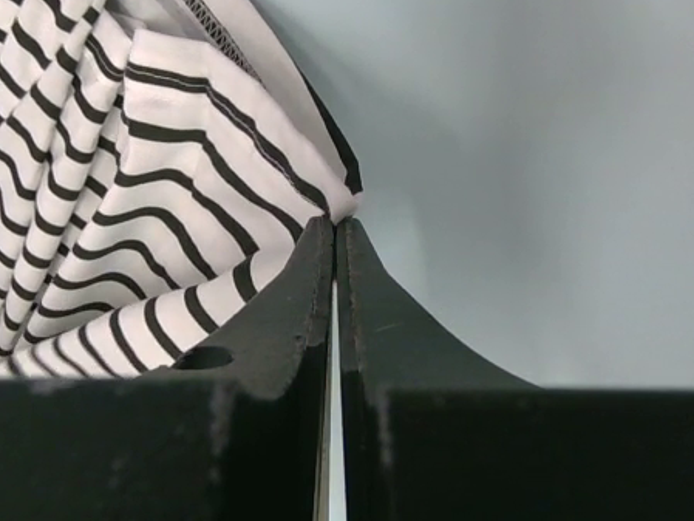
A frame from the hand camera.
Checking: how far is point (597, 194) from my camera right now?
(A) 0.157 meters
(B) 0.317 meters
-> A
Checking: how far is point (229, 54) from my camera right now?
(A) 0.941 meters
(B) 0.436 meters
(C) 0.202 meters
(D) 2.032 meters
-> C
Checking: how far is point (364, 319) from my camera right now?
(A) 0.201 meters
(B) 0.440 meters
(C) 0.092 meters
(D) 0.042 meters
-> C
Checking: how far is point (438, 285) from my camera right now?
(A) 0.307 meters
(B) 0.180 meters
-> B
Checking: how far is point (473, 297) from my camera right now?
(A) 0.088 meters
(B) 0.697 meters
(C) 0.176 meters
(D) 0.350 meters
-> C
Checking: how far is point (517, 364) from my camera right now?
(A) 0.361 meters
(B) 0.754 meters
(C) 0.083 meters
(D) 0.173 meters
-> D
